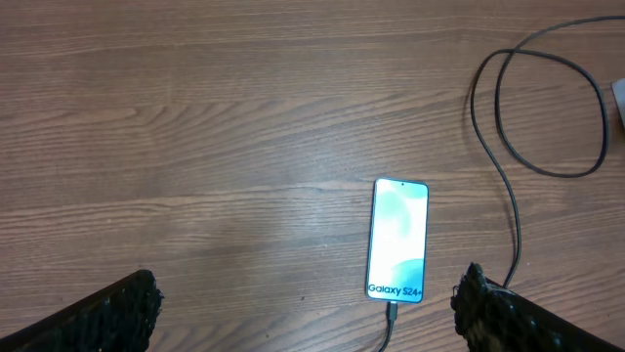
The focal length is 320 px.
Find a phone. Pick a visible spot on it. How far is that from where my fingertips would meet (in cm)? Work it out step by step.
Where the fingertips would meet: at (310, 288), depth ≈ 9.5 cm
Phone: at (395, 270), depth ≈ 41.3 cm
Forward = object depth − fingertip depth = 41.3 − 9.5 = 31.8 cm
Right of the fingertips ≈ 10.9 cm
Down from the fingertips ≈ 8.9 cm
Straight-line distance = √(forward² + right² + down²) = √(31.8² + 10.9² + 8.9²) = 34.8 cm
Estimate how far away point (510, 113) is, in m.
0.480
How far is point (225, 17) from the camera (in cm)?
45.6
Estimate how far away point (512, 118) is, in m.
0.478
